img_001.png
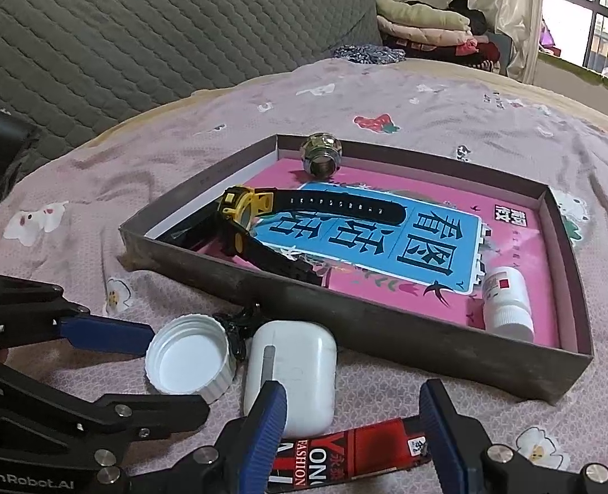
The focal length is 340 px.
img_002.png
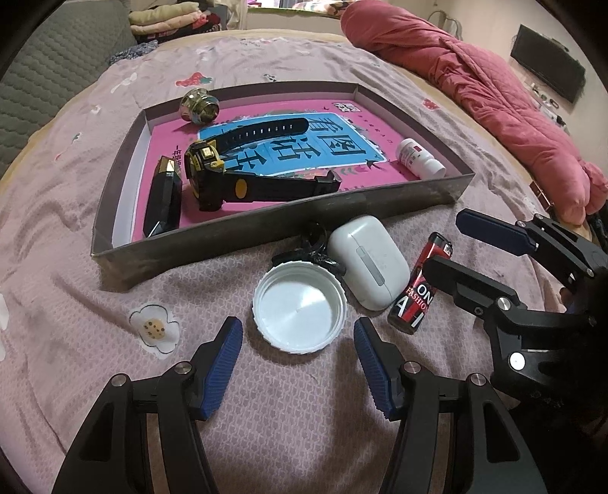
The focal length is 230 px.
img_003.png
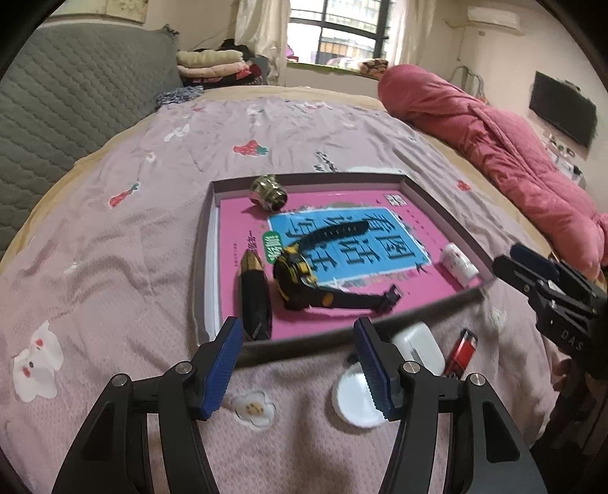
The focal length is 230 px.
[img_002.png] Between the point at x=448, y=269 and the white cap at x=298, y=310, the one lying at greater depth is the white cap at x=298, y=310.
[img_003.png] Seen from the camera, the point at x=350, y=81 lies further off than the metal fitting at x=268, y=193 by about 1994 millimeters.
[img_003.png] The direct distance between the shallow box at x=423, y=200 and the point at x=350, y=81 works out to 2935 millimeters.
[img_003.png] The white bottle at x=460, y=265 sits 209 millimeters from the camera.
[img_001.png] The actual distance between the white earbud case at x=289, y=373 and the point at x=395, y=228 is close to 150 millimeters.
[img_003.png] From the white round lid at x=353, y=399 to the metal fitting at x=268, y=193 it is 226 millimeters.
